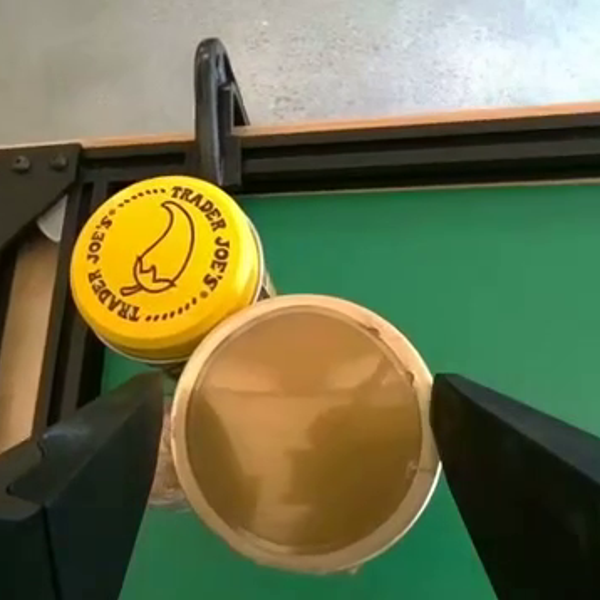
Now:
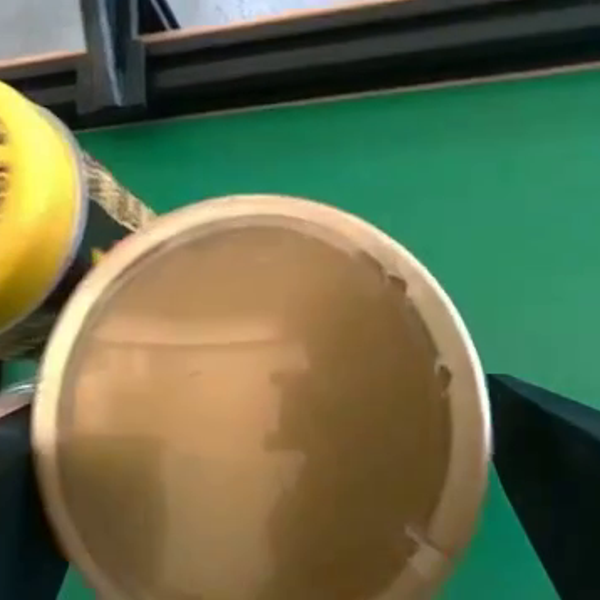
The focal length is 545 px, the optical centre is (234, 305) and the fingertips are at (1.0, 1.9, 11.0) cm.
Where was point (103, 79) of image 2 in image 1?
[209, 163]
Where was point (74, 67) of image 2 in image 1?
[182, 151]
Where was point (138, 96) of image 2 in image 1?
[234, 178]
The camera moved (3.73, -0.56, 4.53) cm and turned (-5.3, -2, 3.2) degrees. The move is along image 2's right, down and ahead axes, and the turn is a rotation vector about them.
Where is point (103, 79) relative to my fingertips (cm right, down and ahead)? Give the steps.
Same point in image 1: (209, 163)
Lens distortion: small
Without the rotation = (209, 163) rotated by (5.3, 2, -3.2) degrees = (218, 109)
Parallax in x = 218 - 103 = 115 px
Pixels from centre = 218 - 234 = -16 px
Depth = (focal length × move right - pixels from centre × move ahead) / parallax = (545 × 3.73 - (-16) × 4.53) / 115 = (2032.85 - (-72.48)) / 115 = 2105.33 / 115 = 18.3 cm
Right of the camera = (x - centre x) × depth / focal length = (103 - 234) × 18.3 / 545 = -4.4 cm
Down from the camera = (y - centre y) × depth / focal length = (79 - 305) × 18.3 / 545 = -7.6 cm
From the fingertips = (right, down, depth) - fingertips = (-4.4, -7.6, 18.3) - (1.0, 1.9, 11.0) = (-5.4, -9.5, 7.3) cm
Between the fingers? no
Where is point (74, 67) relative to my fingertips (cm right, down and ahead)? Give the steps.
Same point in image 1: (182, 151)
Lens distortion: small
Without the rotation = (182, 151) rotated by (5.3, 2, -3.2) degrees = (190, 98)
Parallax in x = 190 - 74 = 116 px
Pixels from centre = 190 - 234 = -44 px
Depth = (focal length × move right - pixels from centre × move ahead) / parallax = (545 × 3.73 - (-44) × 4.53) / 116 = (2032.85 - (-199.32)) / 116 = 2232.17 / 116 = 19.2 cm
Right of the camera = (x - centre x) × depth / focal length = (74 - 234) × 19.2 / 545 = -5.6 cm
Down from the camera = (y - centre y) × depth / focal length = (67 - 305) × 19.2 / 545 = -8.4 cm
From the fingertips = (right, down, depth) - fingertips = (-5.6, -8.4, 19.2) - (1.0, 1.9, 11.0) = (-6.6, -10.3, 8.2) cm
Between the fingers? no
